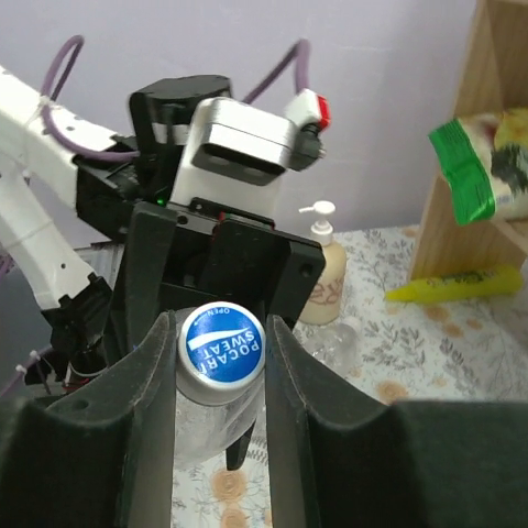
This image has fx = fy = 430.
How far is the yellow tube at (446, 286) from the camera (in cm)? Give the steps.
Physical size: about 21.1 cm
Opposite edges: (386, 294), (521, 278)
Size in the image = sqrt((521 - 386)^2 + (294 - 278)^2) = 136 px
Distance = focal length * physical size / size in the image = 430 * 21.1 / 136 = 66.7 cm
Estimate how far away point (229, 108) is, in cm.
19.4
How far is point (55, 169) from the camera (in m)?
0.354
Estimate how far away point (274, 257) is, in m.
0.246
